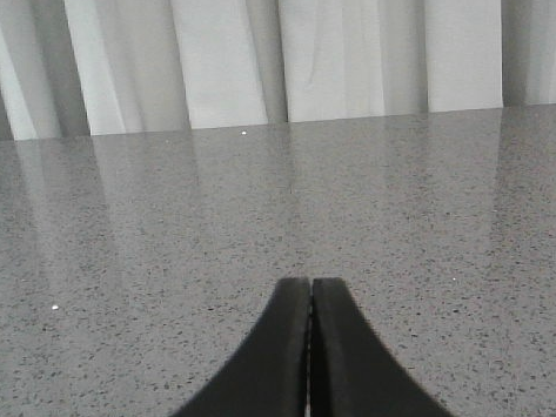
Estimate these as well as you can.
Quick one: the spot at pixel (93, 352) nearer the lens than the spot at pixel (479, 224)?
Yes.
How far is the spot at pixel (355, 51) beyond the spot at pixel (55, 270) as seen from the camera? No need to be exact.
Approximately 0.29 metres.
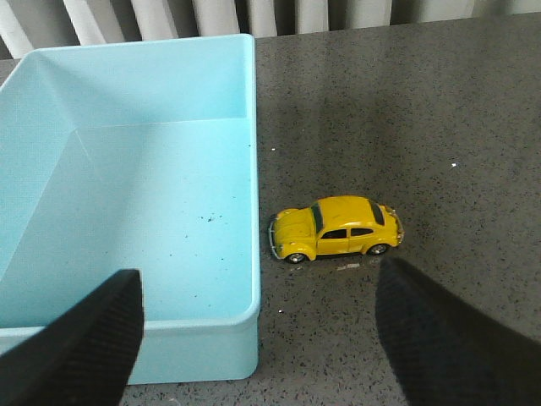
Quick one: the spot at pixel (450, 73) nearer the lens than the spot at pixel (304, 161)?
No.
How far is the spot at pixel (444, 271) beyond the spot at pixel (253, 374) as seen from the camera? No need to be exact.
Approximately 0.05 metres.
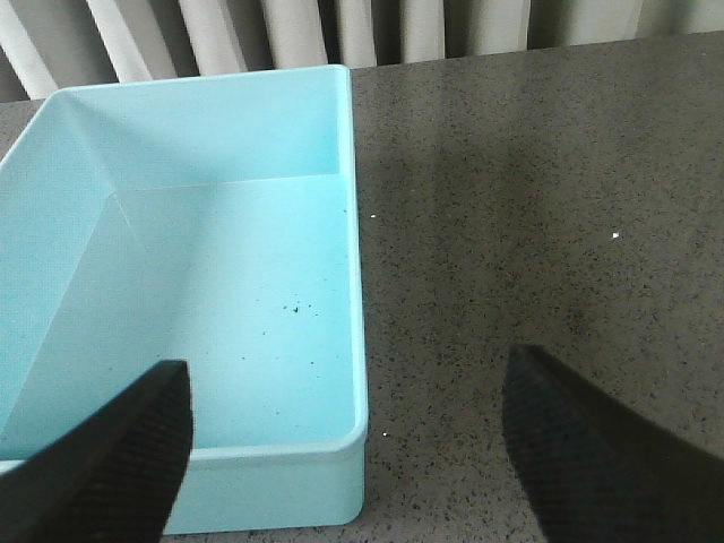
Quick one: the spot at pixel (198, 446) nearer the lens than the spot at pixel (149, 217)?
Yes.
